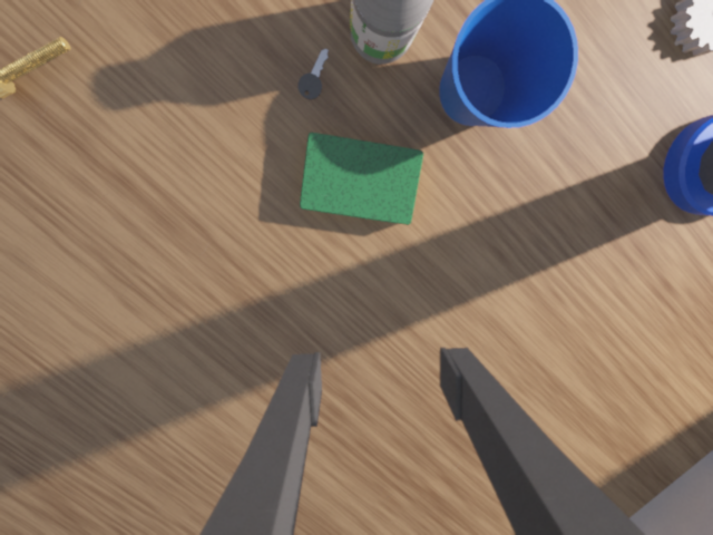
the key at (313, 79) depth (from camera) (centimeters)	33.2
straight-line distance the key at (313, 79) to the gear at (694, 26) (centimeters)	31.4
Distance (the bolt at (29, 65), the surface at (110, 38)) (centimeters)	6.4
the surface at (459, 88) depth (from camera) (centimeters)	26.1
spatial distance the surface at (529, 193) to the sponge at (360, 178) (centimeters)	15.9
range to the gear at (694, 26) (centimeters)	32.3
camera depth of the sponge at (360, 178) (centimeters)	32.9
